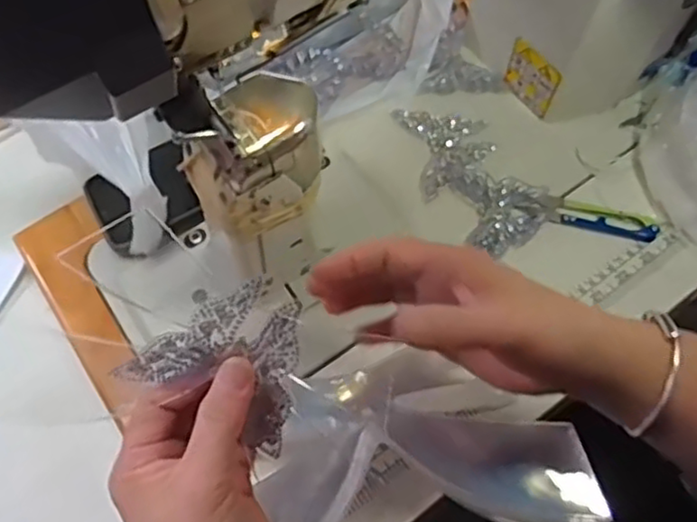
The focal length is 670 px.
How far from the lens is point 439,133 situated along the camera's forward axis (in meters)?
0.55

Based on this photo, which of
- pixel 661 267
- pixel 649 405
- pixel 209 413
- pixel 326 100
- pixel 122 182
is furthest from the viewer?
pixel 326 100

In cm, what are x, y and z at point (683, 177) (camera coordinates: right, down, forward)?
(24.6, -6.3, 49.3)

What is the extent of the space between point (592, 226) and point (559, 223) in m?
0.03

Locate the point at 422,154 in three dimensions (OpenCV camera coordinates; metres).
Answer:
(0.060, -0.088, 0.539)

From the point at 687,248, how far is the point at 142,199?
1.288ft

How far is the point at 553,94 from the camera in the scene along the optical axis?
52.6cm

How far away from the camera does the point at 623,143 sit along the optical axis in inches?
21.46

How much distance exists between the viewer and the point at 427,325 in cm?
29.3

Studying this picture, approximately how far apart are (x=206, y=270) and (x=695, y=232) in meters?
0.36

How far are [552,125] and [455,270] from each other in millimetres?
271

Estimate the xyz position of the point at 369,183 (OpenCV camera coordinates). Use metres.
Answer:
(0.016, -0.062, 0.523)

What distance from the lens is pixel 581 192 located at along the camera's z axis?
54.2cm

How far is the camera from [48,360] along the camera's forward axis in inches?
19.07

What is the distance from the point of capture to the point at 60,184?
0.57m

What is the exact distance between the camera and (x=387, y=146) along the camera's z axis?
54.0 centimetres

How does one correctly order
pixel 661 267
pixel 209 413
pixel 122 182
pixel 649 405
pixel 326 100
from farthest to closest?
pixel 326 100
pixel 661 267
pixel 122 182
pixel 649 405
pixel 209 413

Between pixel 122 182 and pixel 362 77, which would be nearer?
pixel 122 182

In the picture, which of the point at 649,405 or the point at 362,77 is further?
the point at 362,77

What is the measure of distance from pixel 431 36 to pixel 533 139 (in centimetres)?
12.3

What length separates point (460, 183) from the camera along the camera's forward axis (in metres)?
0.53

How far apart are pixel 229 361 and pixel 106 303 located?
21.7 centimetres
